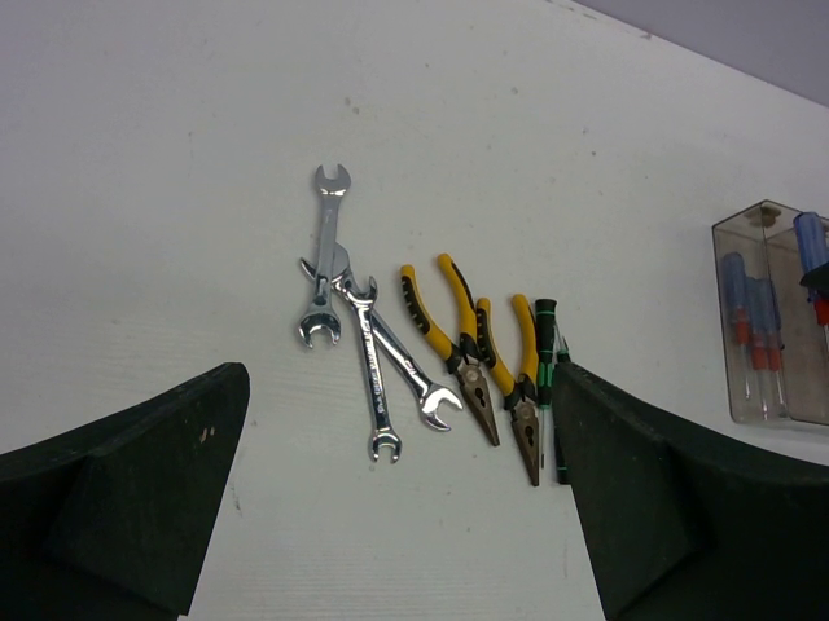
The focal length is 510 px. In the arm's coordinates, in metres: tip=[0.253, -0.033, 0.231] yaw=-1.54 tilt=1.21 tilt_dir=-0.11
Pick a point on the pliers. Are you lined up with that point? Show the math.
Pliers: at (461, 356)
Spot straight below the gripper: (299, 434)
Gap right in the image ≈ 0.125 m
Gap up in the image ≈ 0.064 m
Image right, in the arm's axes = (cos(yaw), sin(yaw)) = (cos(-1.54), sin(-1.54)) = (0.031, -1.000)
Image up, in the arm's axes = (-sin(yaw), cos(yaw)) = (1.000, 0.031)
Move = gap right × image right + gap up × image up = 0.125 × (0.031, -1.000) + 0.064 × (1.000, 0.031) = (0.068, -0.123) m
New position = tip + move = (0.253, -0.033) + (0.068, -0.123) = (0.321, -0.156) m
Distance to move = √(0.068² + (-0.123)²) = 0.141 m
Lined up (within 0.02 m)? 0.141 ≥ 0.02, so no
